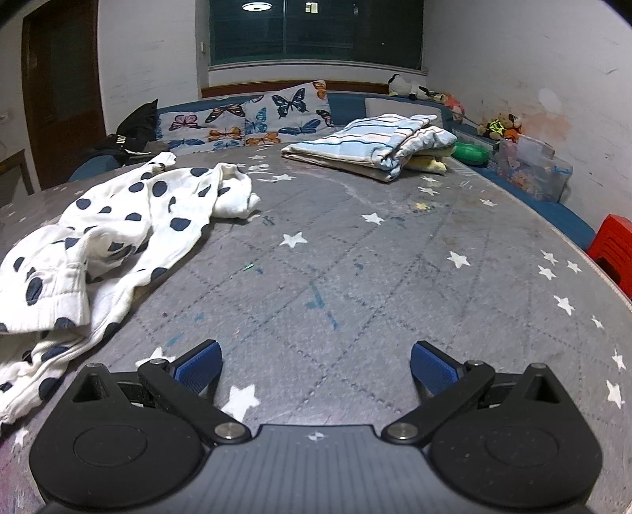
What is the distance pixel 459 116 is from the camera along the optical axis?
1871 mm

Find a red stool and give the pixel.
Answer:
(612, 253)

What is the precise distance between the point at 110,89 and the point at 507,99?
2835 mm

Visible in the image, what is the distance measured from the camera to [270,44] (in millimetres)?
2027

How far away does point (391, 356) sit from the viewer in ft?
0.511

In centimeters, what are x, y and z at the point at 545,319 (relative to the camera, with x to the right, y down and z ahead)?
(17.7, 3.4, 17.4)

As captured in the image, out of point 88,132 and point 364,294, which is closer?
point 364,294

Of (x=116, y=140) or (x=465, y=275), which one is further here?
(x=116, y=140)

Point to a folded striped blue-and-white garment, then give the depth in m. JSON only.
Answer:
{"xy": [371, 146], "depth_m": 0.376}

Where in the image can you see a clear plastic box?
(529, 166)

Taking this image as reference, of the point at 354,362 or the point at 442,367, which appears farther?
the point at 354,362

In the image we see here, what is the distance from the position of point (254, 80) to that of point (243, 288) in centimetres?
253.0

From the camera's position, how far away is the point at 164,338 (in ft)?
0.533

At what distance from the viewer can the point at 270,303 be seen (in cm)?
18.9

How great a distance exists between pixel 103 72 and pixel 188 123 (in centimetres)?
93.7

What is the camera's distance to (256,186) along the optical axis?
14.10 inches

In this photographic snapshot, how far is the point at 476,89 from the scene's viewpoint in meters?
1.720

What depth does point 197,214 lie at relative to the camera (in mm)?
254

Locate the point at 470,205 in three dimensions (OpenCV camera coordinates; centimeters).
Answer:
(19.8, -8.9, 33.3)

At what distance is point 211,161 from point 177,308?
1.205 feet
